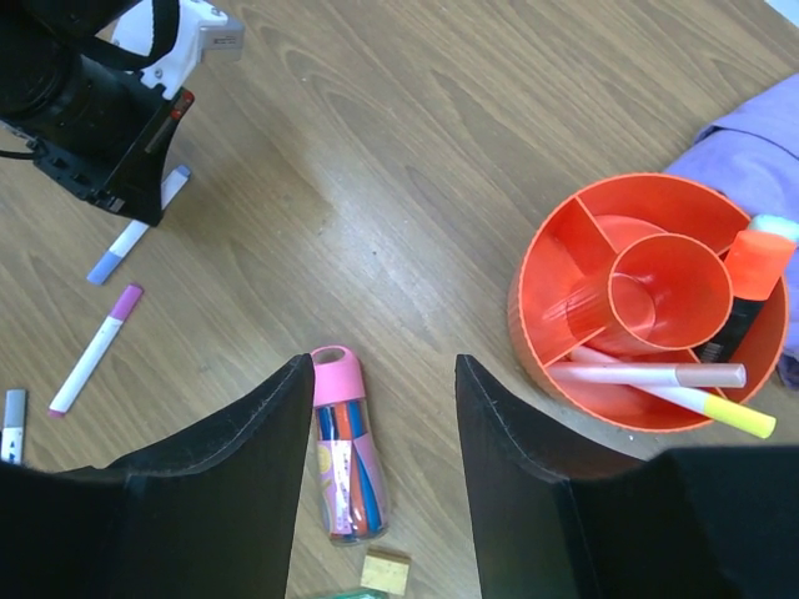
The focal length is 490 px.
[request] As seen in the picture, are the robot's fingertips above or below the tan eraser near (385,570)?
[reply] Above.
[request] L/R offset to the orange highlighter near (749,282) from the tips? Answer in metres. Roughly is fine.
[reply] 0.19 right
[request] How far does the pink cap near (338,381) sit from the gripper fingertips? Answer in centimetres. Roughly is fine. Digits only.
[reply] 20
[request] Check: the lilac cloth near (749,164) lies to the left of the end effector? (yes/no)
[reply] No.
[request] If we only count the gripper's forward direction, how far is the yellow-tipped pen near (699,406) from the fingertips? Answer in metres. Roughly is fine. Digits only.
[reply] 0.04
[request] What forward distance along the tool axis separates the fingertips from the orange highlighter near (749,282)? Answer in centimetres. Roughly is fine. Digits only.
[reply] 9
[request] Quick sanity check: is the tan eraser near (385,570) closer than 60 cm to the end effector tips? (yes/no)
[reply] Yes.
